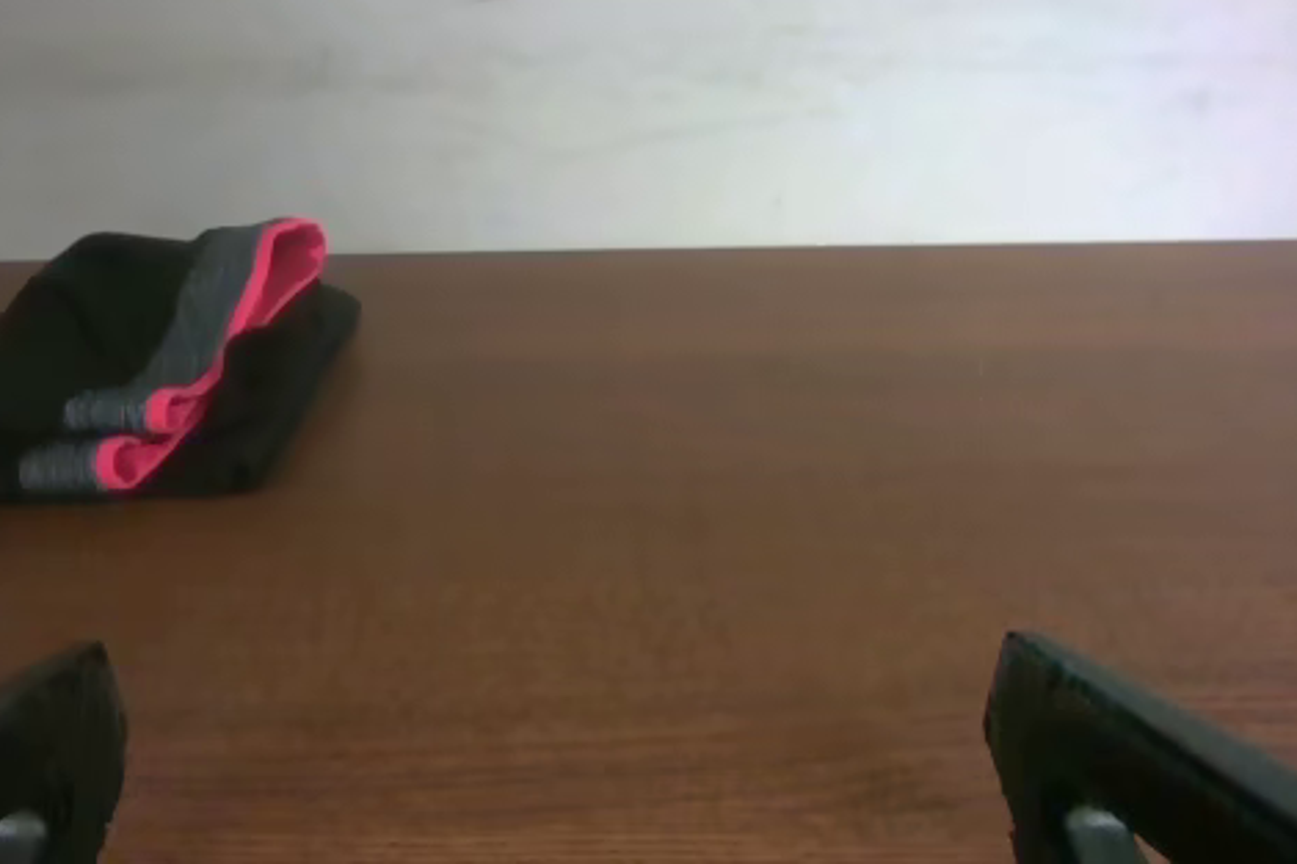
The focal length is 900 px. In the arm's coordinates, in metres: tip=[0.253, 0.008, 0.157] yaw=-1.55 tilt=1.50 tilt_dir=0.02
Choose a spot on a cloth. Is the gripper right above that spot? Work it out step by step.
Cloth: pixel (59, 404)
Where the gripper would land: below the image
Offset right in the image ≈ -0.228 m
Offset up in the image ≈ 0.272 m
Image right, in the arm's axes = (cos(yaw), sin(yaw)) = (cos(-1.55), sin(-1.55)) = (0.021, -1.000)
Image up, in the arm's axes = (-sin(yaw), cos(yaw)) = (1.000, 0.021)
Move = offset right × image right + offset up × image up = -0.228 × (0.021, -1.000) + 0.272 × (1.000, 0.021) = (0.267, 0.234) m
Goal = tip + move = (0.253, 0.008) + (0.267, 0.234) = (0.520, 0.242) m
Length of the move = √(0.267² + 0.234²) = 0.355 m
Lined up (within 0.02 m)? 0.355 ≥ 0.02, so no
